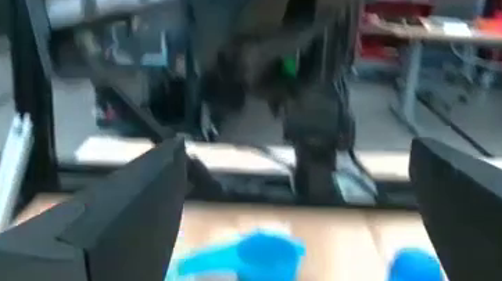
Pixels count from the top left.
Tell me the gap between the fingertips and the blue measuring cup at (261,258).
36.3cm.
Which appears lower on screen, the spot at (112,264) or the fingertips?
The spot at (112,264).
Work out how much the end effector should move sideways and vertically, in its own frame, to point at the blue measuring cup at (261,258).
Left: 0.2cm and down: 26.2cm.
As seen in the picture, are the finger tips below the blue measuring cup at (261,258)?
No.
